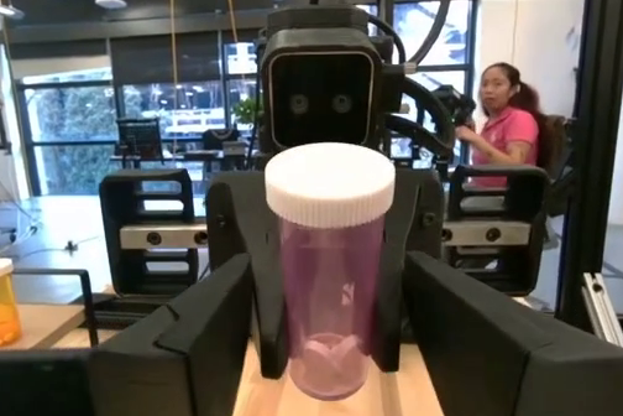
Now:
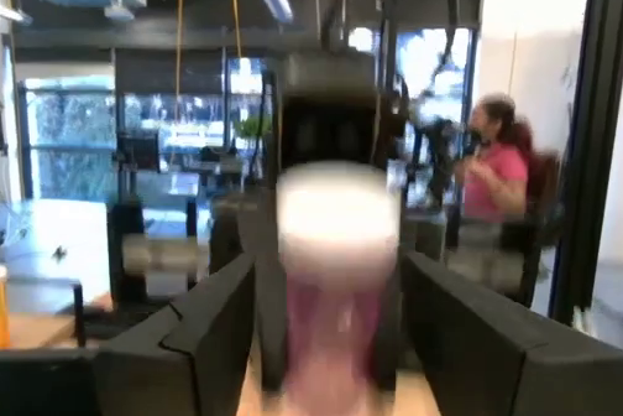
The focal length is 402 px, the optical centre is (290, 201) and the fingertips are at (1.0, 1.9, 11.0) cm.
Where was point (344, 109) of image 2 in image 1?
[336, 68]
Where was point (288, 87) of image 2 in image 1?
[276, 49]
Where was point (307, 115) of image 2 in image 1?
[297, 77]
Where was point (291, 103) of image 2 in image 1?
[279, 66]
